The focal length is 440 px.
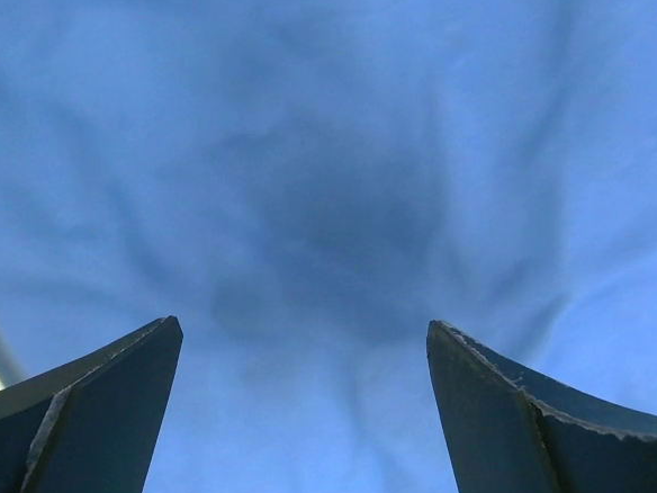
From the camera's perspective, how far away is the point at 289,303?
0.182 metres

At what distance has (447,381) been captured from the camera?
4.92 inches

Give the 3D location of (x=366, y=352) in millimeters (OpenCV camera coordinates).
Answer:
(16, 44, 182)

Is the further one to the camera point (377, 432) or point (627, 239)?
point (377, 432)

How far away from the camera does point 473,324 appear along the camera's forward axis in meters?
0.173

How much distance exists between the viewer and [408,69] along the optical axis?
0.154 metres

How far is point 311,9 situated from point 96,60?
0.086 metres

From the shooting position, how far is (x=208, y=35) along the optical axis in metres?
0.161

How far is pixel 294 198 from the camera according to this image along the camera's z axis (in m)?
0.171

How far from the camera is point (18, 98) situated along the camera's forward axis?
17.7cm

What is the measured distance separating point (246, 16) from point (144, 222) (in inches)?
3.53

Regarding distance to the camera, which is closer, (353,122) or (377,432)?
(353,122)

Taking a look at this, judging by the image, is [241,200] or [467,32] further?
[241,200]

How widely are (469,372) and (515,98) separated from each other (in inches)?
3.85

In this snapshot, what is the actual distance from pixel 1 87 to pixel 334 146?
0.138 m

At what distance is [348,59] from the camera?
0.511ft

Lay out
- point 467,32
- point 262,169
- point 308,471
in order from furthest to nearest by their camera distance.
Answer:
1. point 308,471
2. point 262,169
3. point 467,32

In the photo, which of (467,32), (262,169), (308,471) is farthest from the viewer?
(308,471)

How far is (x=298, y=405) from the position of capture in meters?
0.192

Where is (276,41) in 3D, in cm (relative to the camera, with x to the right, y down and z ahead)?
(-1.9, -7.3, 15.8)

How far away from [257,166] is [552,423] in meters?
0.133

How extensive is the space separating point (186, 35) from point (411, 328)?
0.141 m

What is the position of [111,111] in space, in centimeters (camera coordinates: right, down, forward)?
(-8.6, -5.3, 17.3)
